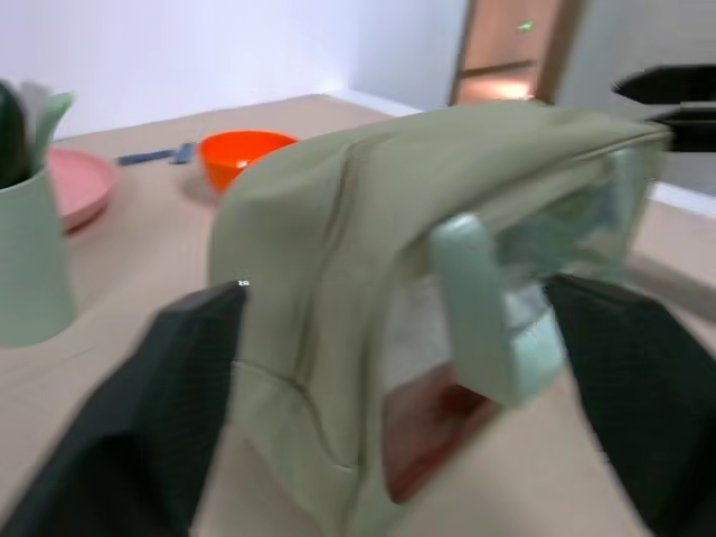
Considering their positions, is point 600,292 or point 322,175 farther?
point 322,175

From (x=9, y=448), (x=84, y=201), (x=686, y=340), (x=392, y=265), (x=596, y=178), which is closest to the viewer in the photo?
(x=686, y=340)

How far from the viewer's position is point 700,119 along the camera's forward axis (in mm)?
270

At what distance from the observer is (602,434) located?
0.081 m

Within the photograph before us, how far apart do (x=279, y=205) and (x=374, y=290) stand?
43 mm

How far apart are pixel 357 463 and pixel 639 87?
309 mm

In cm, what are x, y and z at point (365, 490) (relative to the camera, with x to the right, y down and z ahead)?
(0.2, 6.6, 13.1)

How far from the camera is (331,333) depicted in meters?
0.126

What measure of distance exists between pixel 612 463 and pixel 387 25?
1035 millimetres

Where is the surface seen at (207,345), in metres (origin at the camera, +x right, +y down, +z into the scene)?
(-0.026, 0.013, 0.076)

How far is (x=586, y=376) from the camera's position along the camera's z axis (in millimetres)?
85

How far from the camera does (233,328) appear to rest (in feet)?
0.297

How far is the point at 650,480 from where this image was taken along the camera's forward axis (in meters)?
0.068

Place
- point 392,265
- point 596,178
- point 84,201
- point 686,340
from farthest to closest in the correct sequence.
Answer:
point 84,201 > point 596,178 > point 392,265 > point 686,340

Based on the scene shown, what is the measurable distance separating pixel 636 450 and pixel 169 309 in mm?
83

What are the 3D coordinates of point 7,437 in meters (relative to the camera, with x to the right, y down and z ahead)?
(-0.182, 0.087, 0.226)

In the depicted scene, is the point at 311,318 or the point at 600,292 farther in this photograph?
the point at 311,318

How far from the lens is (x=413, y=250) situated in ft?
0.367

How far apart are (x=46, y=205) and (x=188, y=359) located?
244mm

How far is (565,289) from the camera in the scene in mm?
93

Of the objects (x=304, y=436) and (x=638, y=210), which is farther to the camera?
(x=638, y=210)

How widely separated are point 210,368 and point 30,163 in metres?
0.238

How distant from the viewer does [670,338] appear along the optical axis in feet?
0.225
